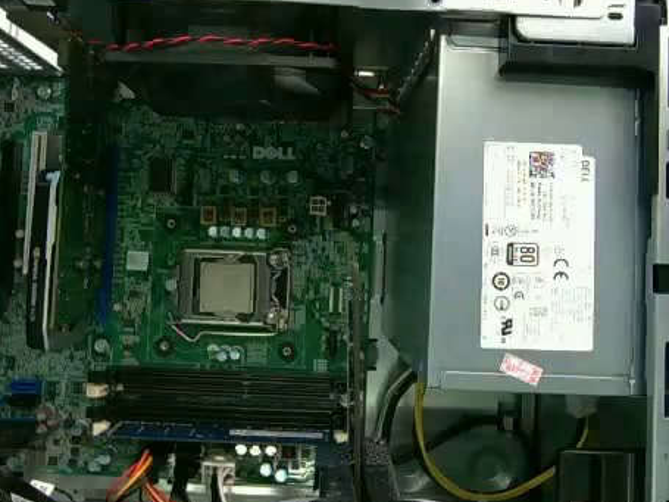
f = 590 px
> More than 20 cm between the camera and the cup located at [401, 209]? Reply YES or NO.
Not in this picture
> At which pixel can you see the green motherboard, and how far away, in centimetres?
[215, 205], 36 cm
